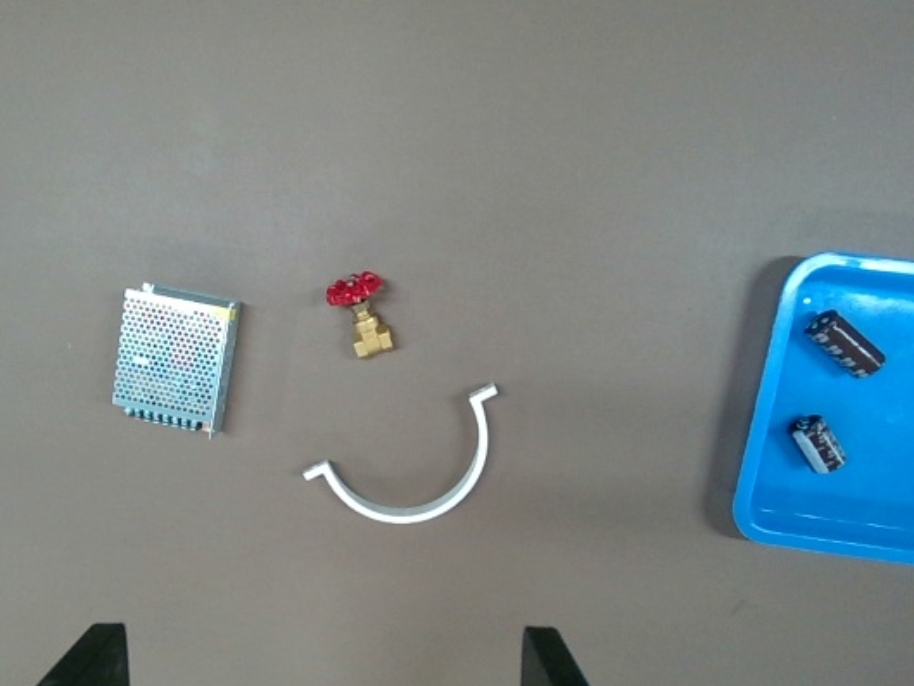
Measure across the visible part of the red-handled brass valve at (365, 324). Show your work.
Real span ≈ 7.2 cm
Opposite edges: (350, 277), (375, 353)
Span in the image = sqrt((375 - 350)^2 + (353 - 277)^2) = 80 px
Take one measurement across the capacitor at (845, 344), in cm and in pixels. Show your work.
Real span ≈ 6.7 cm
Opposite edges: (815, 317), (875, 371)
Span in the image = sqrt((875 - 815)^2 + (371 - 317)^2) = 81 px
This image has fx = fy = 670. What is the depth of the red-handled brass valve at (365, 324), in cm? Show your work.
Depth = focal length * real span / span in the image = 670 * 7.2 / 80 = 60.3 cm
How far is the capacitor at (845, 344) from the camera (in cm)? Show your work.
Depth = focal length * real span / span in the image = 670 * 6.7 / 81 = 55.4 cm
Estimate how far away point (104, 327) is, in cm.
65.7
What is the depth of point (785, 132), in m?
0.577
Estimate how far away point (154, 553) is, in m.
0.693
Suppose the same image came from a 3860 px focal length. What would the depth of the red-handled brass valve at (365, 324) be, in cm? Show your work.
Depth = focal length * real span / span in the image = 3860 * 7.2 / 80 = 347.4 cm
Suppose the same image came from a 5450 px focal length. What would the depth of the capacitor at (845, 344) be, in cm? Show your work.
Depth = focal length * real span / span in the image = 5450 * 6.7 / 81 = 450.8 cm
